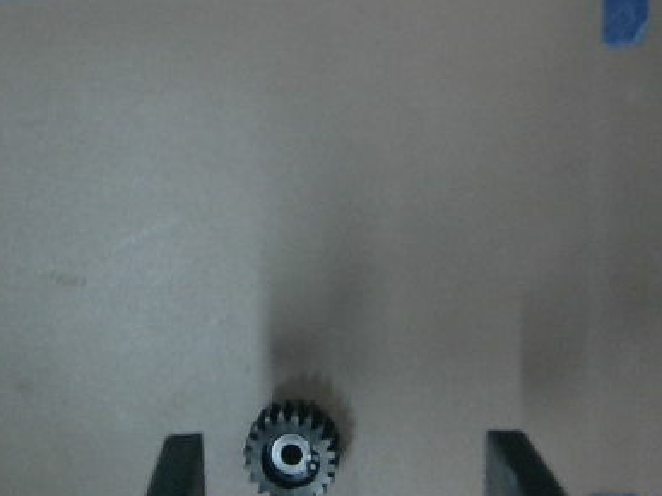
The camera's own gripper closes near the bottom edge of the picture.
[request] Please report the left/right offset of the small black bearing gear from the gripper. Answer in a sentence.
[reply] The side offset from the fingertips to the small black bearing gear works out to 1.0 cm left.
